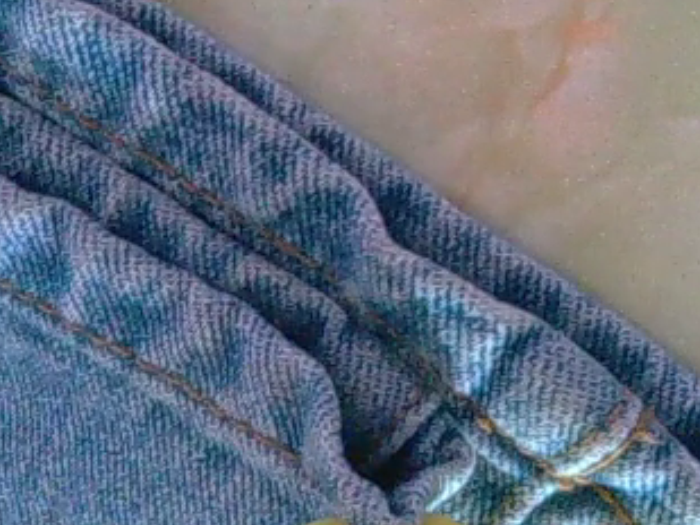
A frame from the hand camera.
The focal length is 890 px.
Operator: Tell me how far into the scene the spot at (619, 311) sits, measured from the camera.
Robot: Around 94 millimeters
Operator: Guess how far the spot at (109, 512) is from the lens.
Robot: Around 113 millimeters
Operator: For the log: distance between the spot at (109, 512) and the spot at (266, 514)?
Robot: Around 21 millimeters
Operator: I need to know: is the spot at (44, 379) over 200 millimeters from the camera?
Robot: No
